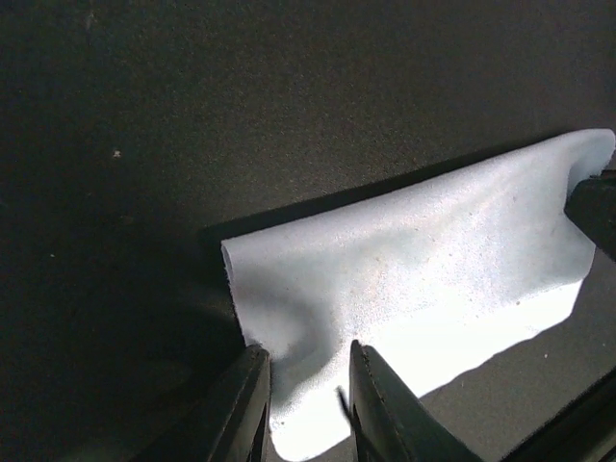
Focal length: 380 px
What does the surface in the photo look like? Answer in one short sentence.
It is a dark, plain surface with a few small specks on it.
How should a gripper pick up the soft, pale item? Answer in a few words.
Pinch a folded edge gently.
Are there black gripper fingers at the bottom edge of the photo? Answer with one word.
Yes
Is the cloth at (x=423, y=279) less than 8.9 cm out from the lens?
no
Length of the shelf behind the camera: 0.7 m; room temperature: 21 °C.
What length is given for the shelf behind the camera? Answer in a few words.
0.7 m
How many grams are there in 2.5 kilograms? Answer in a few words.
2500 grams
